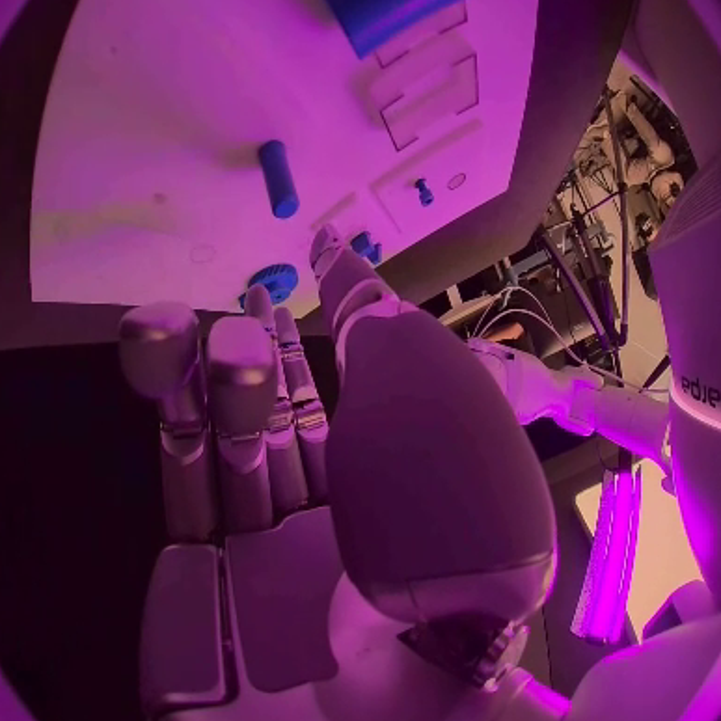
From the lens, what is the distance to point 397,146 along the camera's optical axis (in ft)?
0.51

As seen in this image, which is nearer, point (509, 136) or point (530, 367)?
point (509, 136)

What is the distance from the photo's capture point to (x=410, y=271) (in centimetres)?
48.0

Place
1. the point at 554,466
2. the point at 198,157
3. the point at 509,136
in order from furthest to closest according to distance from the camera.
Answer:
the point at 554,466
the point at 509,136
the point at 198,157

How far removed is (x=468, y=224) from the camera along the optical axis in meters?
0.37

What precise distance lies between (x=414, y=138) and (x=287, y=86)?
0.308 feet

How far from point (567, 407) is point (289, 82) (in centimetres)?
60.4

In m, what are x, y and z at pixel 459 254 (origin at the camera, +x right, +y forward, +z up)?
(0.211, 0.492, 0.181)

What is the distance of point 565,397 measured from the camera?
415 mm

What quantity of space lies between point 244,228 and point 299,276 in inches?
4.71

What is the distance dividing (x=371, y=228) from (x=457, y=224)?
0.562 ft

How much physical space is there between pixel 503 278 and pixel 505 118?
4.475ft

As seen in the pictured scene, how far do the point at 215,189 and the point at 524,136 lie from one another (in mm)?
314

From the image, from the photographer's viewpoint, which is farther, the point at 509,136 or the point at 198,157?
the point at 509,136

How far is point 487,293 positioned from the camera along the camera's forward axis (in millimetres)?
1595

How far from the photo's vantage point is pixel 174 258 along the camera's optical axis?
177mm

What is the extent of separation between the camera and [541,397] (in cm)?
40.2

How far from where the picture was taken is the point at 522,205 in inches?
14.67

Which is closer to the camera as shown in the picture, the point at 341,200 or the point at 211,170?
the point at 211,170

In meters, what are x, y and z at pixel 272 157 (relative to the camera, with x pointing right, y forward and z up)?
(-0.054, 0.129, 0.101)

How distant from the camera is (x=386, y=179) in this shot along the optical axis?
21.0 cm

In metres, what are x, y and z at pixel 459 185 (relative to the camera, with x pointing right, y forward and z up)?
(0.115, 0.250, 0.162)

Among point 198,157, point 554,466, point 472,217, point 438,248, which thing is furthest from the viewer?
point 554,466
